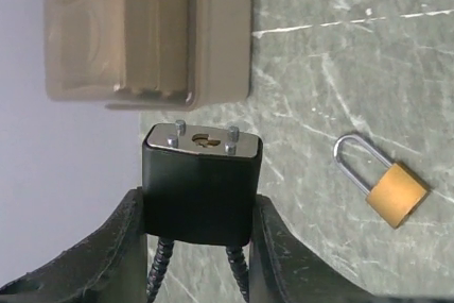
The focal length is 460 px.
- If something were placed exactly halfway between the brass padlock @ (397, 194) and the small black padlock @ (199, 160), would it appear to the right of the brass padlock @ (397, 194)?
- no
- Sweeping your eyes across from the left edge, would the brass padlock @ (397, 194) be seen before or after the midpoint?
- after
